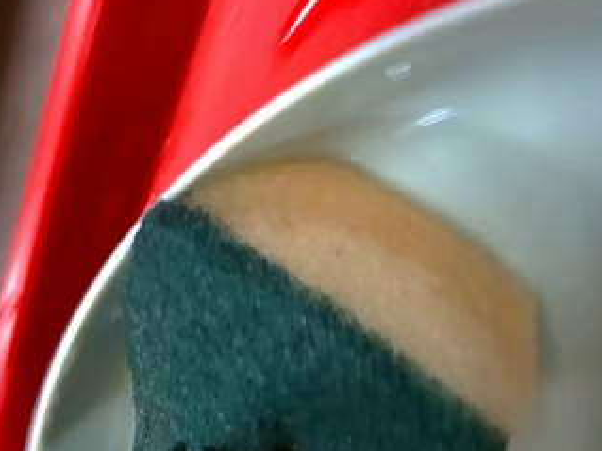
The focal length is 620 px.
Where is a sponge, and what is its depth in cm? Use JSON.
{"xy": [333, 327], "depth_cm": 8.0}
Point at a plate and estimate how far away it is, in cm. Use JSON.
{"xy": [593, 110], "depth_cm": 8.0}
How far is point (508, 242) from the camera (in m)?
0.09
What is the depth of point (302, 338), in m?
0.08
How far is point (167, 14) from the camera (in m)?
0.09
